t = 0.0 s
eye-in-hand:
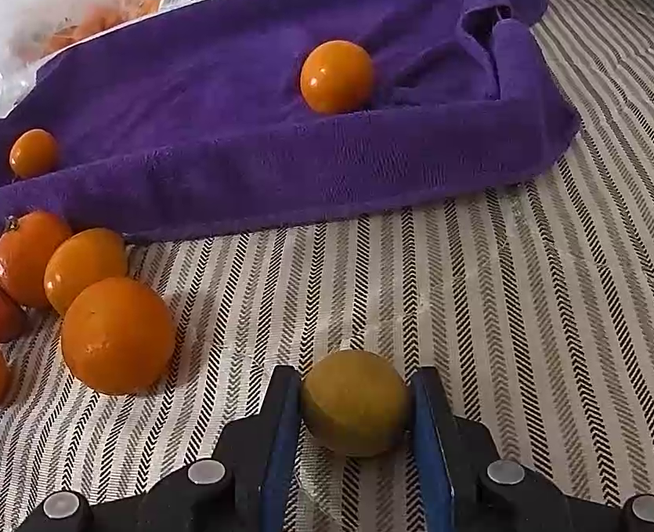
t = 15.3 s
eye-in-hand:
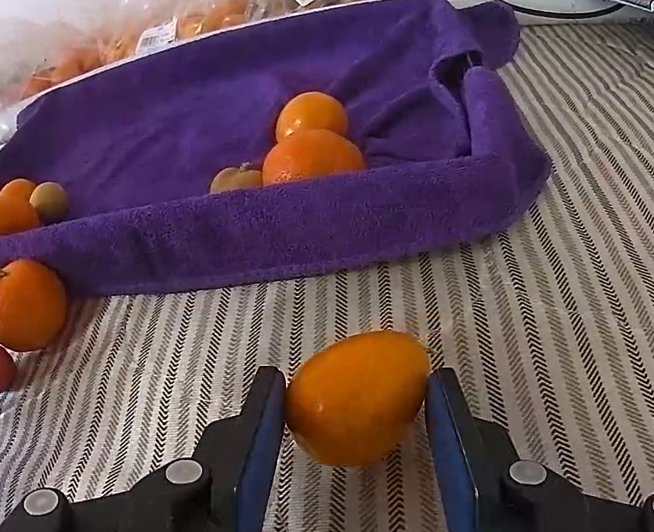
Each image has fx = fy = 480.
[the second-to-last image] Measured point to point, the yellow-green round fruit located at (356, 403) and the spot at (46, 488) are 11.4 cm apart.
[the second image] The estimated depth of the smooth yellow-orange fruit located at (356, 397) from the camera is 10.7 cm.
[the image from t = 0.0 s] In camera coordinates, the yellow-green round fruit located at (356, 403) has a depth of 10.7 cm.
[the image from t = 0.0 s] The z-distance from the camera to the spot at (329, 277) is 16.2 cm.
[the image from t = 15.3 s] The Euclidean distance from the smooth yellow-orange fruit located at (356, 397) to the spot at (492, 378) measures 5.4 cm.
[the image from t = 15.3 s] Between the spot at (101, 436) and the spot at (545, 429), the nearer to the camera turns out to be the spot at (545, 429).
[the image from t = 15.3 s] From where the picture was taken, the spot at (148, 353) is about 17.9 cm away.
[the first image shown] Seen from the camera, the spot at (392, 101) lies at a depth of 20.5 cm.
